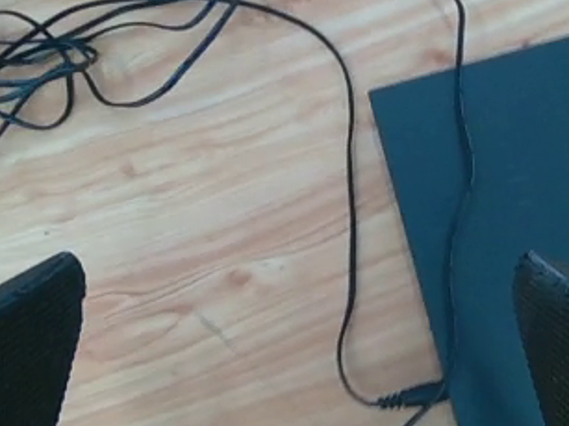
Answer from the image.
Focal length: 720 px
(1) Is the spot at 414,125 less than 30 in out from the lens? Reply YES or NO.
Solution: YES
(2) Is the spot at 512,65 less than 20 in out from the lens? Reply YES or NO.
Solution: YES
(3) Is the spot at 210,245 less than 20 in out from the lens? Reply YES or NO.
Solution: YES
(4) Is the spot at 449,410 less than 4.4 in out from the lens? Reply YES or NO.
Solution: NO
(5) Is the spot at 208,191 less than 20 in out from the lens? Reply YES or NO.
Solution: YES
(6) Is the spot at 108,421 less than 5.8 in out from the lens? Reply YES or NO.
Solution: NO
